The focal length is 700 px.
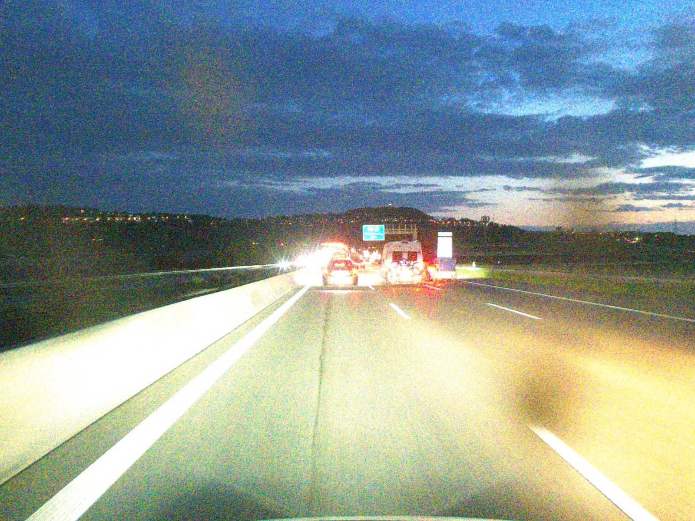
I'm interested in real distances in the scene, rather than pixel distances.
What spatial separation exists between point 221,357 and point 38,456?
18.3 feet

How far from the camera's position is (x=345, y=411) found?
23.2ft

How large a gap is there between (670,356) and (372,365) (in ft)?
15.6

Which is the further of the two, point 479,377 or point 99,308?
point 99,308

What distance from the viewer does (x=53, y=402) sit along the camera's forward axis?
19.5ft

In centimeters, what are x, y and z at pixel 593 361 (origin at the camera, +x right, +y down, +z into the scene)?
(370, 145, 1054)

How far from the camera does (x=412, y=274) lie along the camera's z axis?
37.6 meters

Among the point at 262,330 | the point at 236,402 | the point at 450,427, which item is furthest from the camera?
the point at 262,330

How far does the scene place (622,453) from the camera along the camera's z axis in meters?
5.60

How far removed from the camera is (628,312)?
20.3 meters

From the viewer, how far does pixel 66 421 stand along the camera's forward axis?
235 inches

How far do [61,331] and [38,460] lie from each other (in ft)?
7.85

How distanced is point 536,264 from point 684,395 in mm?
46279

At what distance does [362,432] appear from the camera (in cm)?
631

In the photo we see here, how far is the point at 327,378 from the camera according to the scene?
8996 millimetres

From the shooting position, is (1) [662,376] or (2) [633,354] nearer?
(1) [662,376]

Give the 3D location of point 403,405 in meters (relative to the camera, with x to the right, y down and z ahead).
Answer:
(0.59, 1.45, 7.35)

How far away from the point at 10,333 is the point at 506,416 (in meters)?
4.98

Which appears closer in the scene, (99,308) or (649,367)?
(649,367)

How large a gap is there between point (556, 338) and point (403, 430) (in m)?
7.98

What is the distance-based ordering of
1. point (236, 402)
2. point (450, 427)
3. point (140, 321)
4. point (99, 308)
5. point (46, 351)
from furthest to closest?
point (99, 308)
point (140, 321)
point (236, 402)
point (450, 427)
point (46, 351)

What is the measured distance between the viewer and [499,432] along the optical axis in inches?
245

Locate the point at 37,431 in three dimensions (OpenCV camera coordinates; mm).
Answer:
(-2404, 1266, 5477)
